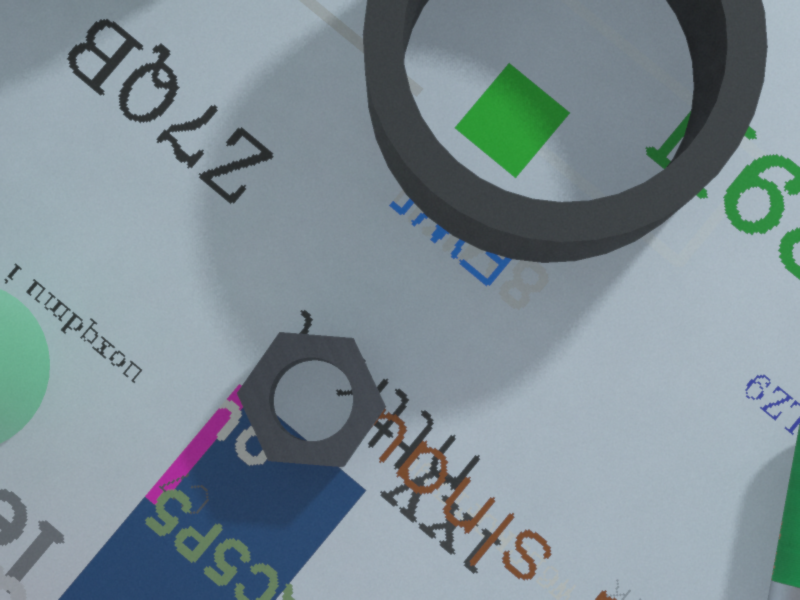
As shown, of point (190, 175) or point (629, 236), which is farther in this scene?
point (190, 175)

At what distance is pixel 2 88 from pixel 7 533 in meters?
0.115

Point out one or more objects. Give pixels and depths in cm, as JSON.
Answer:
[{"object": "nut", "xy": [269, 378], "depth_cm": 43.7}]

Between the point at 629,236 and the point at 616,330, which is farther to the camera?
the point at 616,330

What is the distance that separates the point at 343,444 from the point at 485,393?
0.042m

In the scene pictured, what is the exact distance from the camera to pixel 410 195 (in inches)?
17.74

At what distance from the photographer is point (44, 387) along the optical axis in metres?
0.450

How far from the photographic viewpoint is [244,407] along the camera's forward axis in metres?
0.436

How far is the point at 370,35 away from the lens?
1.352 ft

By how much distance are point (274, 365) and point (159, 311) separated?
3.8 cm

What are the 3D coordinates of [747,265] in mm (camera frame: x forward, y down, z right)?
(456, -9, 90)

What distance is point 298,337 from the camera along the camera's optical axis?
1.435ft

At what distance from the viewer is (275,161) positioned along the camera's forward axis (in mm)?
458

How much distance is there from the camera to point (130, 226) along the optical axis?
45.7 centimetres

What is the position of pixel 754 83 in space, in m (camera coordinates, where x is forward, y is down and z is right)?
(0.411, -0.051, 0.083)

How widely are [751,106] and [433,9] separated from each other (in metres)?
0.094

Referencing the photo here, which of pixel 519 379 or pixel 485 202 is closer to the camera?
pixel 485 202

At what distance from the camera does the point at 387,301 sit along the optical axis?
45.5 cm
